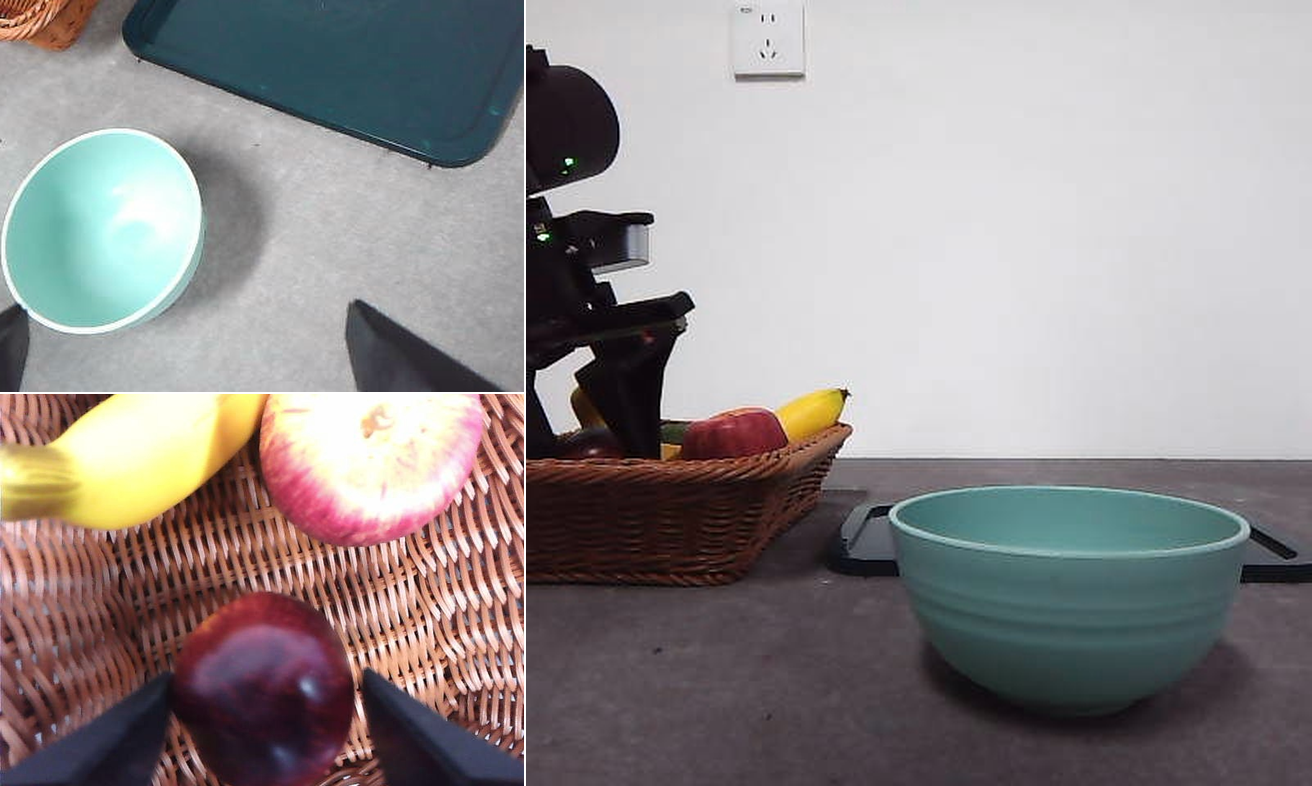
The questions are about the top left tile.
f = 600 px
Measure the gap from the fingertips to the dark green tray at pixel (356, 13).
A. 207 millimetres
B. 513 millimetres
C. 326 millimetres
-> C.
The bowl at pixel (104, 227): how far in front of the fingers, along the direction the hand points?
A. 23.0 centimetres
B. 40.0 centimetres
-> A.
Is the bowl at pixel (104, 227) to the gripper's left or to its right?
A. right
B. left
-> B.
